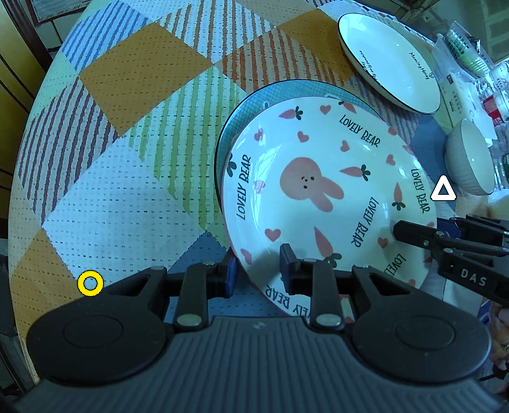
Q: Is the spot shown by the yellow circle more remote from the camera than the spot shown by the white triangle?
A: No
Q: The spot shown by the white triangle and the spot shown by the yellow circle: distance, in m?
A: ~0.438 m
